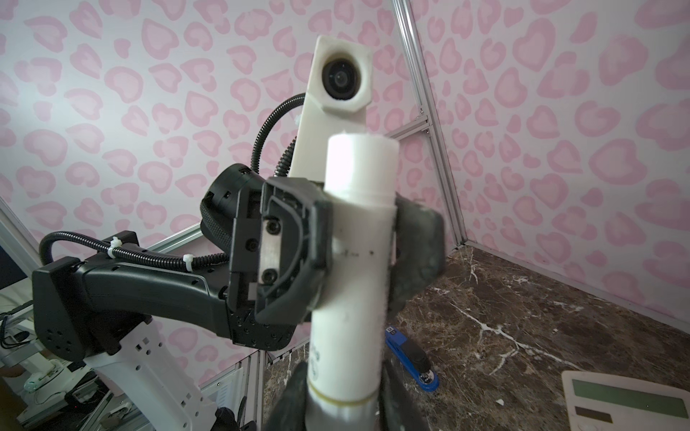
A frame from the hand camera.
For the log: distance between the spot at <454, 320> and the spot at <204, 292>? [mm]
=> 527 millimeters
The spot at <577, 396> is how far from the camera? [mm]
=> 330 millimeters
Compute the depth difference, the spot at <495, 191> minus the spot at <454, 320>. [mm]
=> 95 millimeters
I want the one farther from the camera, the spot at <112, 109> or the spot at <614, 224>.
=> the spot at <112, 109>
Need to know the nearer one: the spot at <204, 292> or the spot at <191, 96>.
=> the spot at <204, 292>
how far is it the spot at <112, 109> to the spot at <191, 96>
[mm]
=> 166 millimeters
